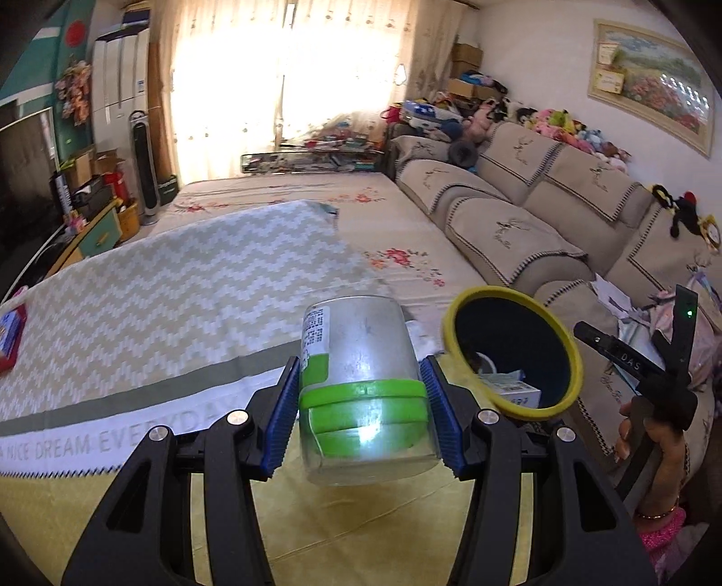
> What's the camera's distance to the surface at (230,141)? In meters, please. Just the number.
2.11
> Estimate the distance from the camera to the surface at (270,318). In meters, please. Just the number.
0.26
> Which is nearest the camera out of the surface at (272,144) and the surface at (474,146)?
surface at (474,146)
